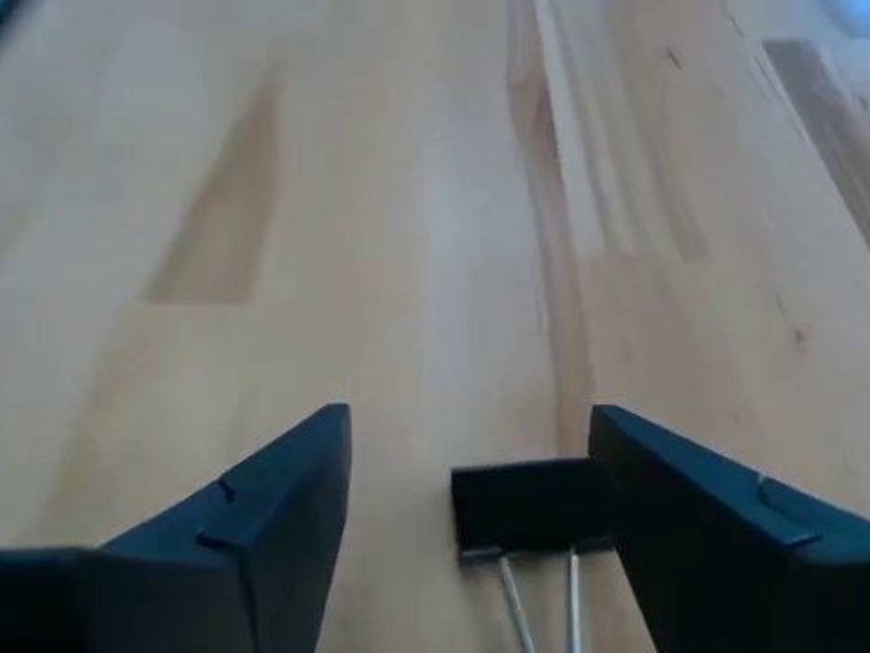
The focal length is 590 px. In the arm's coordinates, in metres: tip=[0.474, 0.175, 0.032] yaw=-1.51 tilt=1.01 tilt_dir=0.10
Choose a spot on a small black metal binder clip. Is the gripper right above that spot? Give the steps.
Small black metal binder clip: at (530, 508)
Where the gripper would land: (479, 471)
Offset right in the image: about 0.011 m
Offset up in the image: about -0.007 m
Image right, in the arm's axes = (cos(yaw), sin(yaw)) = (cos(-1.51), sin(-1.51)) = (0.061, -0.998)
Image up, in the arm's axes = (-sin(yaw), cos(yaw)) = (0.998, 0.061)
Move = offset right * image right + offset up * image up = 0.011 * (0.061, -0.998) + (-0.007) * (0.998, 0.061) = (-0.006, -0.011) m
Goal = tip + move = (0.474, 0.175) + (-0.006, -0.011) = (0.468, 0.164) m
Distance to move = sqrt((-0.006)^2 + (-0.011)^2) = 0.013 m
Lined up (within 0.02 m)? 0.013 < 0.02, so yes
